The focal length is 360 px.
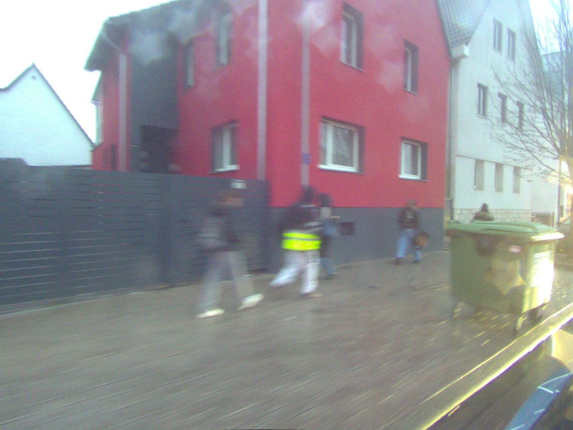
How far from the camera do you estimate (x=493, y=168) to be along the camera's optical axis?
15431 millimetres

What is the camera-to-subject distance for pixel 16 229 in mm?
4411

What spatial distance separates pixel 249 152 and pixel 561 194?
21757mm

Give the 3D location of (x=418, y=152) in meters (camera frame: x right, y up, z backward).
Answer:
(4.40, 2.03, -12.18)

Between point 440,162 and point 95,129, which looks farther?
point 95,129

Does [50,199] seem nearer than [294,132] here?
Yes

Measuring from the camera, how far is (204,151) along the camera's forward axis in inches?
394

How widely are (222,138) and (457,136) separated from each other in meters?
8.91

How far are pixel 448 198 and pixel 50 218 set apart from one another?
13.0 meters

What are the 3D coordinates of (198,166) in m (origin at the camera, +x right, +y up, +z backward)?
(-2.59, 1.36, -10.32)

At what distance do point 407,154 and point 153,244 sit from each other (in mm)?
8989

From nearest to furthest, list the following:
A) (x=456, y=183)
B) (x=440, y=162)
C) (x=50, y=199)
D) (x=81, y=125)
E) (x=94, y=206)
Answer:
(x=50, y=199)
(x=94, y=206)
(x=440, y=162)
(x=456, y=183)
(x=81, y=125)

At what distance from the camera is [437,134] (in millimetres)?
12174

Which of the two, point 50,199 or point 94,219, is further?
point 94,219

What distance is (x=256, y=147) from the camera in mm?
7845

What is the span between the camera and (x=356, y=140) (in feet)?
31.4

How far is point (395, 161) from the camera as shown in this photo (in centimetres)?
1050

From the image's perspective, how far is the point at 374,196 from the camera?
32.2 feet

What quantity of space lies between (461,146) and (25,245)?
13.8 meters

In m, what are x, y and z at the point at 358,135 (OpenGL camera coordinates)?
(1.91, 2.03, -9.59)

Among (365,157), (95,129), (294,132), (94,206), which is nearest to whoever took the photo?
(94,206)

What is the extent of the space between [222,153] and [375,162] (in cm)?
420

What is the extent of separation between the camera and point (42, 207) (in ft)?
15.0
